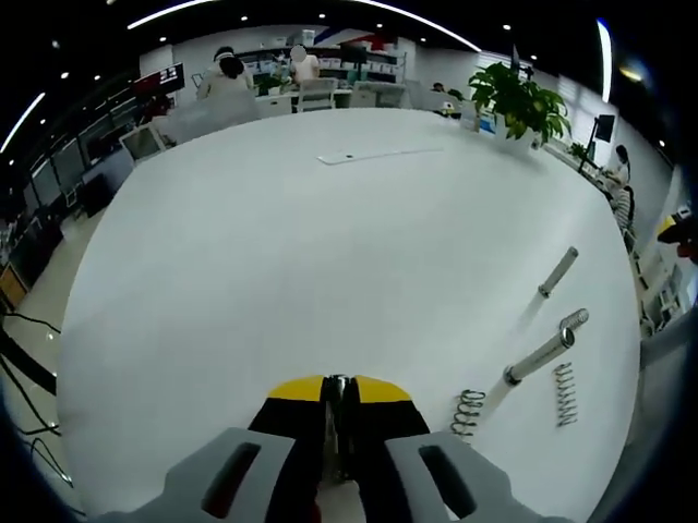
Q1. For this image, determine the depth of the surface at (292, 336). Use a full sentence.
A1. Measured from the camera, the surface at (292, 336) is 0.143 meters away.

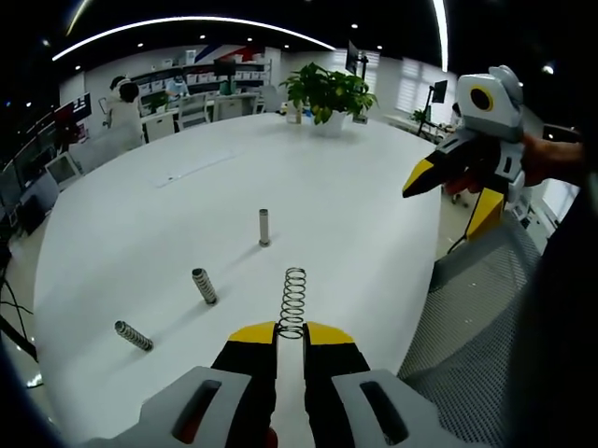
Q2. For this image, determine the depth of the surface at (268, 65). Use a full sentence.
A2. Measured from the camera, the surface at (268, 65) is 4.782 meters away.

